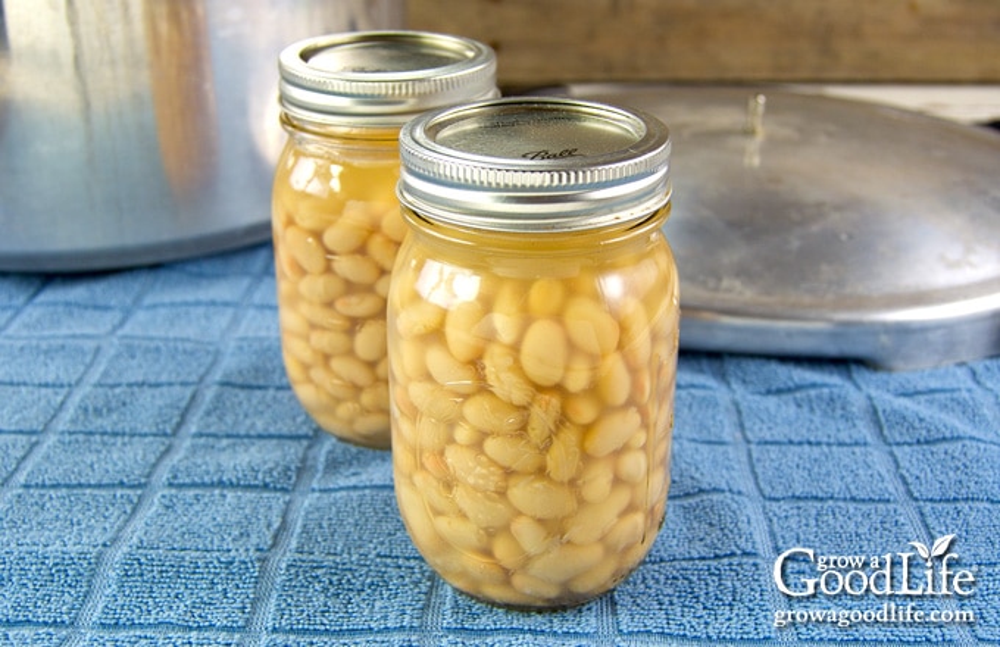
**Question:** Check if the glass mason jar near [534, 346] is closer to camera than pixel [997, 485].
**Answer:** yep

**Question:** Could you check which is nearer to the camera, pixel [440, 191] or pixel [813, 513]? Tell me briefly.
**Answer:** Pixel [440, 191], I think.

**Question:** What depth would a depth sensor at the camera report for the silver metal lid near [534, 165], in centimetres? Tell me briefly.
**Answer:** The depth is 45.9 cm.

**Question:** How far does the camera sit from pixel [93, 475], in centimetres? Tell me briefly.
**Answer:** Its depth is about 57.4 cm.

